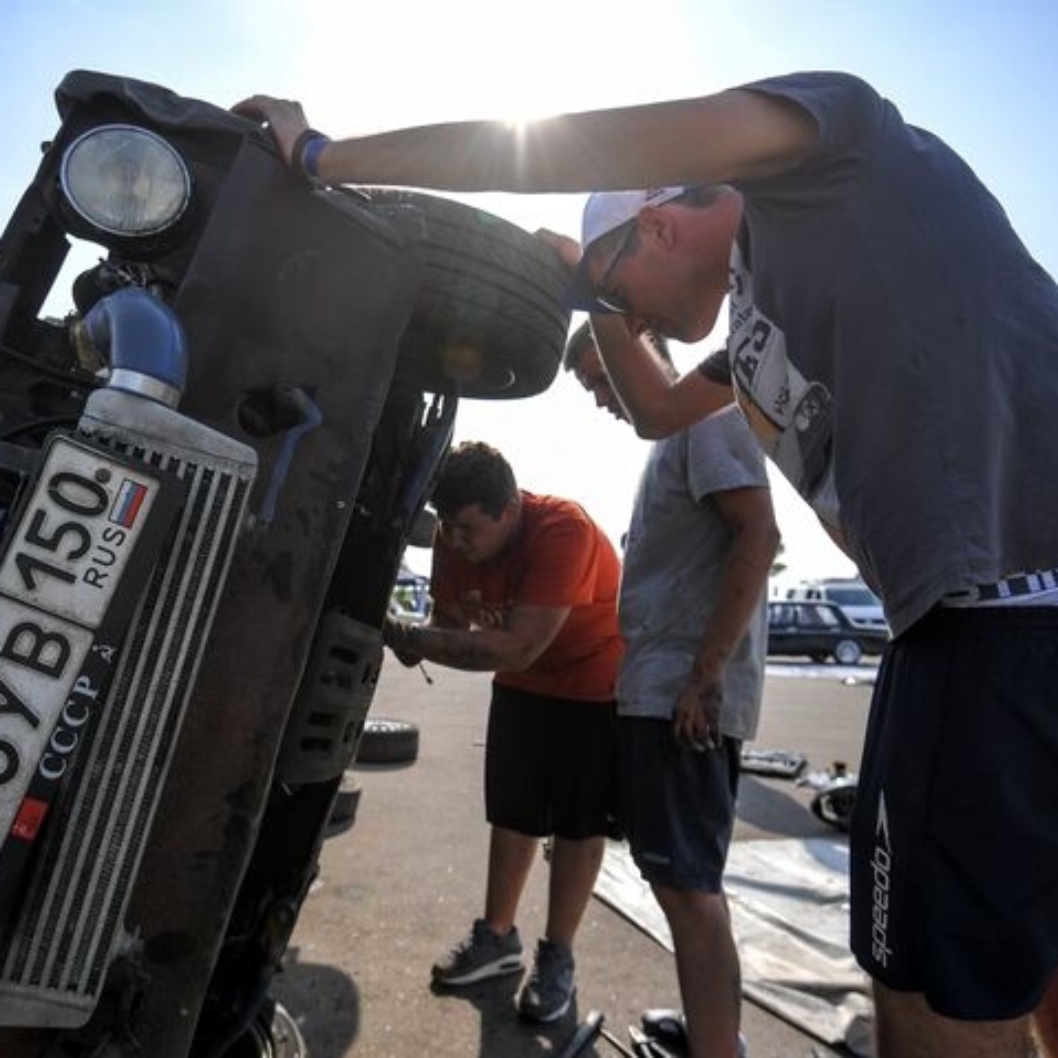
Which one is more in the foreground, the white baseball cap or the car license plate?
The car license plate
Tell me the distance between the car license plate at [3, 729] and the white baseball cap at [610, 221].
~932 mm
